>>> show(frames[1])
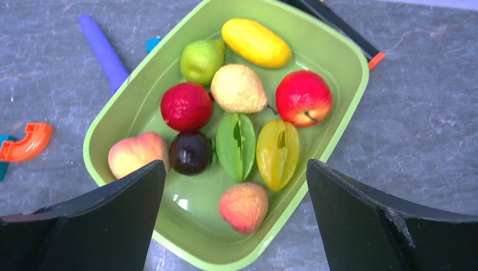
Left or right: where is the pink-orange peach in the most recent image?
left
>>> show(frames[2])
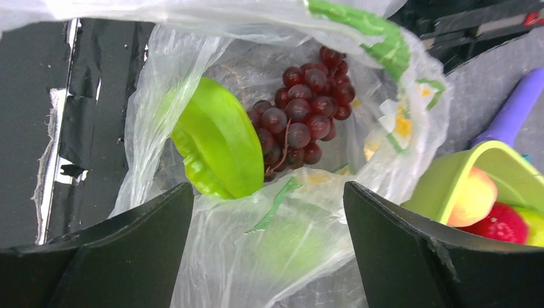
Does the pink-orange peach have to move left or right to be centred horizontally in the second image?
left
